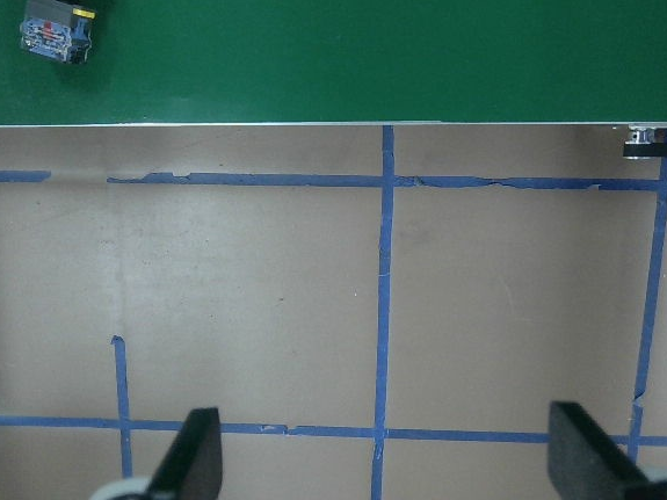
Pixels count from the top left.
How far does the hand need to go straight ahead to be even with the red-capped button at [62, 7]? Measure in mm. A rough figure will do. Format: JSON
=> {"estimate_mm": 229}
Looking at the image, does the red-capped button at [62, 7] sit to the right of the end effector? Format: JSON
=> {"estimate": false}
